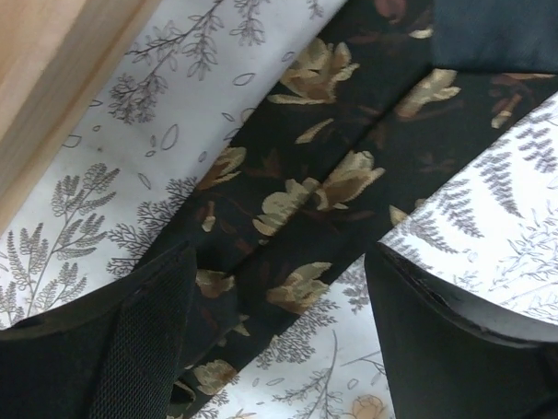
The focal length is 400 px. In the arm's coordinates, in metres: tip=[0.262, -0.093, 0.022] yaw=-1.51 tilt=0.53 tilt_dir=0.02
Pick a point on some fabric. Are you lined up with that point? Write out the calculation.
Fabric: pixel (373, 122)
Spot straight below the gripper: (281, 237)
Gap right in the image ~ 0.035 m
Gap up in the image ~ 0.046 m
Image right, in the arm's axes = (cos(yaw), sin(yaw)) = (cos(-1.51), sin(-1.51)) = (0.061, -0.998)
Image up, in the arm's axes = (-sin(yaw), cos(yaw)) = (0.998, 0.061)
Move = gap right * image right + gap up * image up = 0.035 * (0.061, -0.998) + 0.046 * (0.998, 0.061) = (0.048, -0.032) m
Goal = tip + move = (0.262, -0.093) + (0.048, -0.032) = (0.310, -0.125) m
Distance to move = sqrt(0.048**2 + (-0.032)**2) = 0.058 m
Lined up (within 0.02 m)? 0.058 >= 0.02, so no
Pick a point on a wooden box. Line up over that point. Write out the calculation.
Wooden box: pixel (10, 45)
Spot straight below the gripper: (281, 237)
Gap right in the image ~ -0.092 m
Gap up in the image ~ 0.074 m
Image right, in the arm's axes = (cos(yaw), sin(yaw)) = (cos(-1.51), sin(-1.51)) = (0.061, -0.998)
Image up, in the arm's axes = (-sin(yaw), cos(yaw)) = (0.998, 0.061)
Move = gap right * image right + gap up * image up = -0.092 * (0.061, -0.998) + 0.074 * (0.998, 0.061) = (0.068, 0.096) m
Goal = tip + move = (0.262, -0.093) + (0.068, 0.096) = (0.330, 0.003) m
Distance to move = sqrt(0.068**2 + 0.096**2) = 0.118 m
Already lined up (within 0.02 m)? 0.118 >= 0.02, so no
